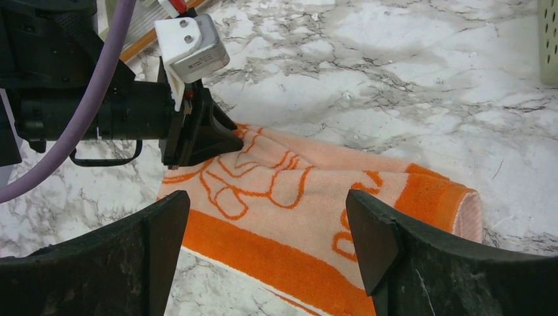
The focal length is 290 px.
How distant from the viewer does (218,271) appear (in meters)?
0.36

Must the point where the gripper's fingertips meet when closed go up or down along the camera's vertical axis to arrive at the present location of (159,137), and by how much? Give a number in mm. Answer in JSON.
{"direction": "up", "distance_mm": 40}

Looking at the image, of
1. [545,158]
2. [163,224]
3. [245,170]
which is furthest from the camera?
[245,170]

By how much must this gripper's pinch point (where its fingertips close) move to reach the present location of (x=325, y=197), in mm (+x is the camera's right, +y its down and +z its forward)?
(51, 20, 138)

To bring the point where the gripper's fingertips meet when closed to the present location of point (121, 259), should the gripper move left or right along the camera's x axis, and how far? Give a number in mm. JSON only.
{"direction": "left", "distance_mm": 41}

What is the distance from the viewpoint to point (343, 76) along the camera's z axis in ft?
1.12

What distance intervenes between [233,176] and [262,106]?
0.332 feet

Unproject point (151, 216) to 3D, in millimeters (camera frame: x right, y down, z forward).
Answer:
(-48, 21, 104)

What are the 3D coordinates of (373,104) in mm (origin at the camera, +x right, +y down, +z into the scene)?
(104, -63, 320)

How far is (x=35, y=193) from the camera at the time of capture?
1.814 ft

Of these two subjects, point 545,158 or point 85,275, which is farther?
point 545,158

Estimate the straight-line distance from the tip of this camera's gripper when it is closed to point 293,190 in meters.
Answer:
0.16

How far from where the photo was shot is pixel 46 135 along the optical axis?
8.91 inches

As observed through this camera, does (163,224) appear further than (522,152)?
No

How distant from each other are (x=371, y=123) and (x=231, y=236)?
0.21 metres

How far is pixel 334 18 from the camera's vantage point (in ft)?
1.18

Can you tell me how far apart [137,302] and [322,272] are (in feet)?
0.73

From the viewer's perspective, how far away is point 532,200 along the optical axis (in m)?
0.25

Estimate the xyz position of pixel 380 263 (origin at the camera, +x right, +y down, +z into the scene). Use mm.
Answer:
(36, 38, 103)

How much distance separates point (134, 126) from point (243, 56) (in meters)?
0.21

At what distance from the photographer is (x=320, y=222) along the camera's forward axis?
28.9cm

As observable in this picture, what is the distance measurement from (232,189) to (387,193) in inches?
6.92

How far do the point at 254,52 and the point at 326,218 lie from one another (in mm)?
254

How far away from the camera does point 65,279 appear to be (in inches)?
2.46

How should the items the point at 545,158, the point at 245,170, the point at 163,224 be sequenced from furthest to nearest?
the point at 245,170, the point at 545,158, the point at 163,224

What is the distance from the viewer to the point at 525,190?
9.89 inches

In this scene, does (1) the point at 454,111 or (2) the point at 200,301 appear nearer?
(1) the point at 454,111
